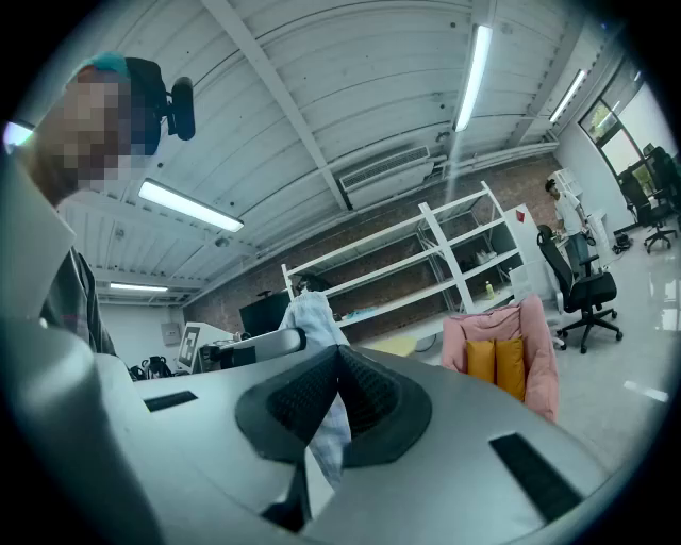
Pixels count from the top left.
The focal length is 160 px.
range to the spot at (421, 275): 2.25 m
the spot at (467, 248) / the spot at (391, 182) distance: 1.53 m
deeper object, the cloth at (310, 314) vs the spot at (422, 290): The spot at (422, 290)
